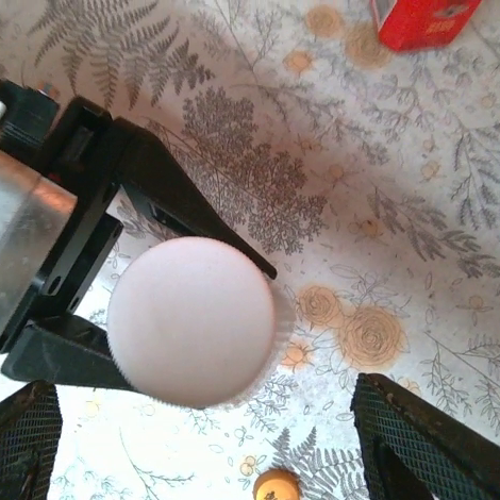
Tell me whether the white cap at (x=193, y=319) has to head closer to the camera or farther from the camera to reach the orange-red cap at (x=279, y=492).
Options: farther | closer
farther

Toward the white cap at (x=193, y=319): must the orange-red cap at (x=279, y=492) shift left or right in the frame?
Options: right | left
left

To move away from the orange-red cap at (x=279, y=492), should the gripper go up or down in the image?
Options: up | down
up

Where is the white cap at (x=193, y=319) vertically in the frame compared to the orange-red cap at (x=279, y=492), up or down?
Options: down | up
up

